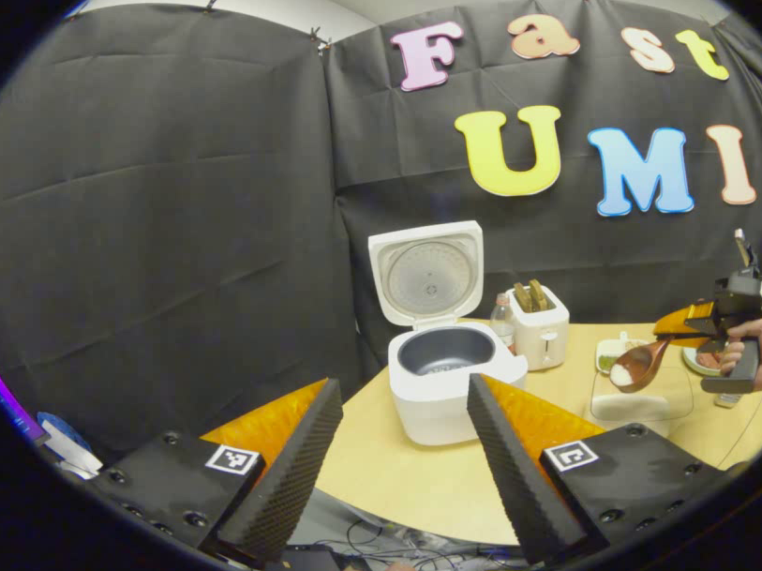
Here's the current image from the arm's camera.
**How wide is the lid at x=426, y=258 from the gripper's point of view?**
About 9.7 inches.

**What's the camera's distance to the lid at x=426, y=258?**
About 26.1 inches.

